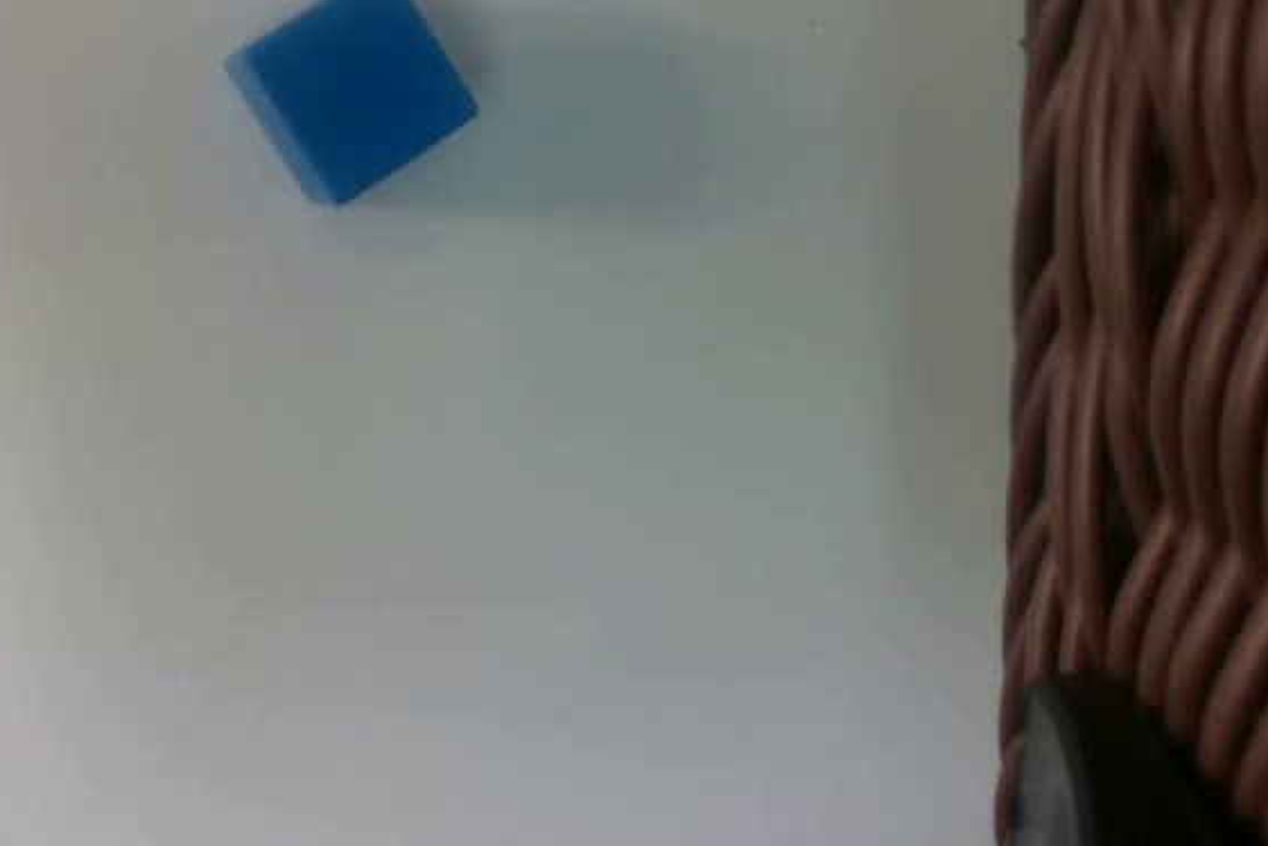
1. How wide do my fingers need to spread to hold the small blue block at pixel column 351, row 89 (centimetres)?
About 3.4cm
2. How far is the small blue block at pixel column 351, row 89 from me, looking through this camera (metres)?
About 0.240m
